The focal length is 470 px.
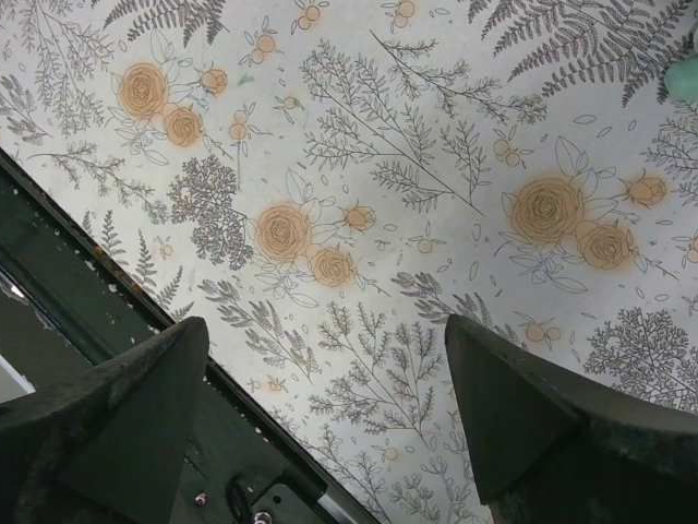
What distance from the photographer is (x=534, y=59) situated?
28.9 centimetres

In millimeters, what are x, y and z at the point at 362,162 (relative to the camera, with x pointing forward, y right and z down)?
(314, 9, -66)

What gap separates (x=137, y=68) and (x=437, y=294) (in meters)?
0.27

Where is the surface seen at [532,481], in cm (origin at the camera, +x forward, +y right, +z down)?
(8.8, 3.4, 4.1)

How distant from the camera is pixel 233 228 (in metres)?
0.34

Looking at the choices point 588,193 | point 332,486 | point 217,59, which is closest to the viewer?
point 588,193

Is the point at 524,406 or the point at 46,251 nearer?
the point at 524,406

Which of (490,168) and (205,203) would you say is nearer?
(490,168)

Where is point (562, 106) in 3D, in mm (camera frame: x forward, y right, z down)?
(290, 128, -94)

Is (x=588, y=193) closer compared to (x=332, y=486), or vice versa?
(x=588, y=193)

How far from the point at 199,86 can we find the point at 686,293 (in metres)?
0.34

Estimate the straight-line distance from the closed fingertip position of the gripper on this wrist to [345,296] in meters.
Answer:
0.18

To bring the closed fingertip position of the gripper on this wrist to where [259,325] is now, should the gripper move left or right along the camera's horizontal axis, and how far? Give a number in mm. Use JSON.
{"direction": "left", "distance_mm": 58}

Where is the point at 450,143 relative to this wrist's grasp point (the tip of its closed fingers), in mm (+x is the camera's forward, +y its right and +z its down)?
(154, 72, -95)

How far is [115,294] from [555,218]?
1.051 ft

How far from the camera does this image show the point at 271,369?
0.34 meters

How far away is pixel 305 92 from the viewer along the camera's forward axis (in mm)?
316

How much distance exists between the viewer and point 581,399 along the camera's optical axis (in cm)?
8.2

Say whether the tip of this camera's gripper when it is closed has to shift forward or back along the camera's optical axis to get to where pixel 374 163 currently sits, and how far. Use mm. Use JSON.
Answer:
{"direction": "forward", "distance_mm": 164}

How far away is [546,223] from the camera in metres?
0.30

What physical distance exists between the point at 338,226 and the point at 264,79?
112 millimetres

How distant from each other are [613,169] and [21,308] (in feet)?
1.46

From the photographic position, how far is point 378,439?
0.33 m

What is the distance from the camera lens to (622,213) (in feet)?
0.95

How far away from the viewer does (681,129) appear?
0.918 ft

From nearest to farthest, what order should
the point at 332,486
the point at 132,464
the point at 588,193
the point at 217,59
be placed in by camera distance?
the point at 132,464, the point at 588,193, the point at 217,59, the point at 332,486

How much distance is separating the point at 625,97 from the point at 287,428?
12.13 inches
